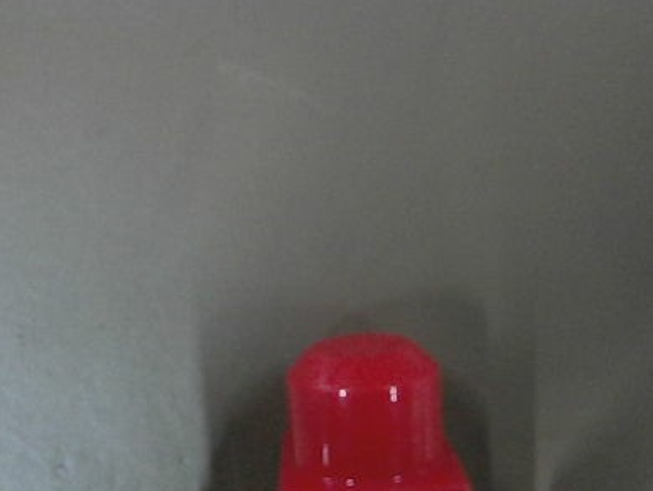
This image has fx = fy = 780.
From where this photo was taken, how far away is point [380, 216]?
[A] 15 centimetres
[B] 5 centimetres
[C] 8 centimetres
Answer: A
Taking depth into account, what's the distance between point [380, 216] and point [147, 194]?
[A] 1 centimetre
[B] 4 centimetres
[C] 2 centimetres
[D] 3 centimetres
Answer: B
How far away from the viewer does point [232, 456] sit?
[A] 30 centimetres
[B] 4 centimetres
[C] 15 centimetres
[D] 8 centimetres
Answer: C
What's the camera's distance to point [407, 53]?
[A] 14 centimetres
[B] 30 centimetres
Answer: A
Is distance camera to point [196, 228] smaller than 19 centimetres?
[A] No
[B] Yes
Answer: B
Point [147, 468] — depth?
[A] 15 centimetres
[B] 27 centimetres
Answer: A
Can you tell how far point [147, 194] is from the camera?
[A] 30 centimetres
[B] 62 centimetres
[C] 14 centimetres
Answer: C
